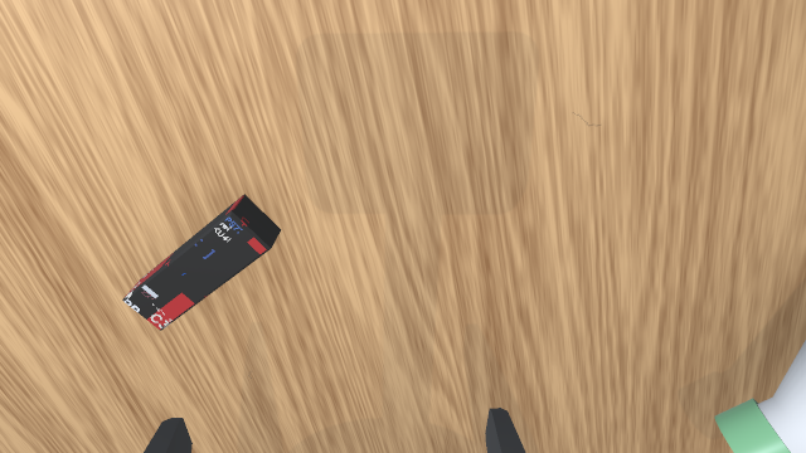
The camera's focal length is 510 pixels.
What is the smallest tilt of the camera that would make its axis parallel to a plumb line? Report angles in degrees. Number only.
29
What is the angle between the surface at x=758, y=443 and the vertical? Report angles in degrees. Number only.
21
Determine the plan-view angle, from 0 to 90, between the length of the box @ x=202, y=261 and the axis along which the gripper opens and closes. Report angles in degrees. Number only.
39
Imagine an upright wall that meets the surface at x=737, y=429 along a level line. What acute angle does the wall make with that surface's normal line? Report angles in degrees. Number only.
88
